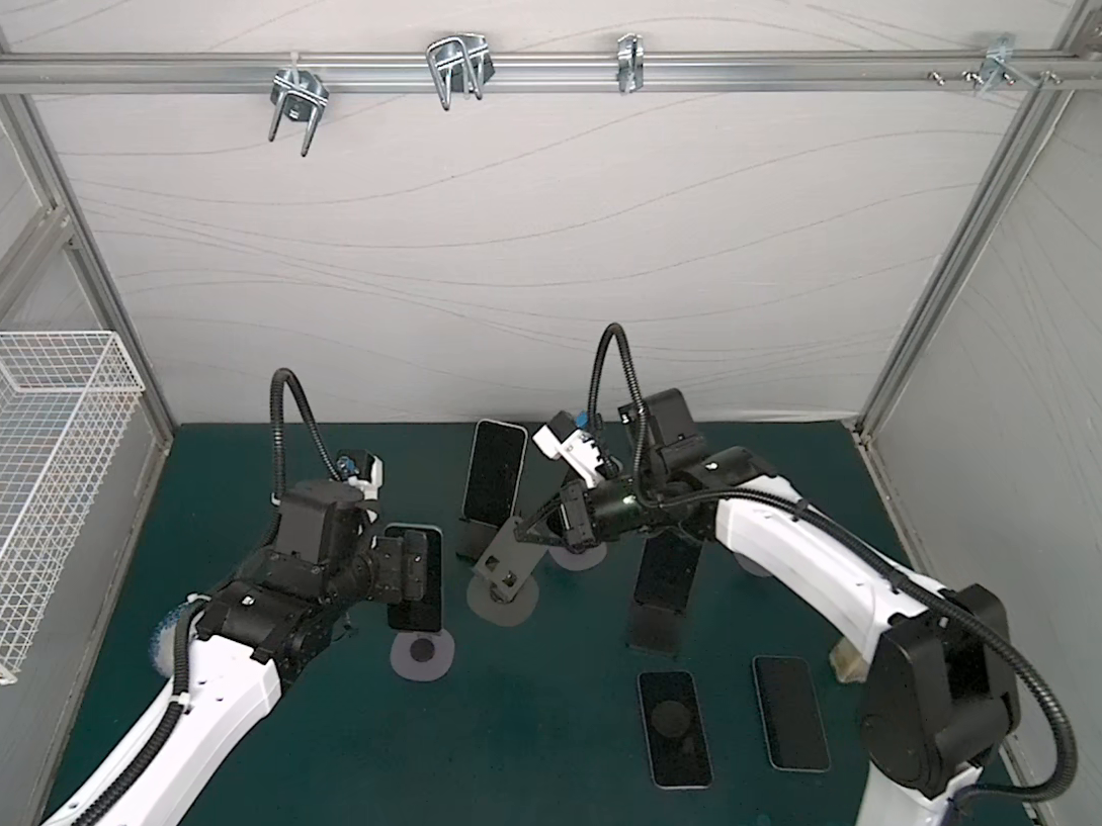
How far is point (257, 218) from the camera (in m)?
0.975
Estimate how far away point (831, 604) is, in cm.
55.9
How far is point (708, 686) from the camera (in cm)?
93.7
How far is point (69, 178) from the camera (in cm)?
94.1
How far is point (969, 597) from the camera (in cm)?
51.3
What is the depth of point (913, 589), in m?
0.516
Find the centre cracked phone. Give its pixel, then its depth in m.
(676, 741), 0.901 m
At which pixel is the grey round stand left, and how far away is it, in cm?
(420, 654), 97.6 cm
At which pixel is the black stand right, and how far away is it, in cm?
(645, 632), 101.1 cm
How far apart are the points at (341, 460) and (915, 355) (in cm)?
93.3
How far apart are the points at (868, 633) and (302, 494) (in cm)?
43.7
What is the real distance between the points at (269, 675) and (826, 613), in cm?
42.0
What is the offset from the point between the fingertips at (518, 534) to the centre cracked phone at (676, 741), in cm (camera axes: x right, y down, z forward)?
19.5, 25.7, 7.3
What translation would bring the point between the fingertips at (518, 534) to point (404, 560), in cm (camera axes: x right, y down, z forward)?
-11.6, 2.0, -10.1
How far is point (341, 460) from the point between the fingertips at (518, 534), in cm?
23.5
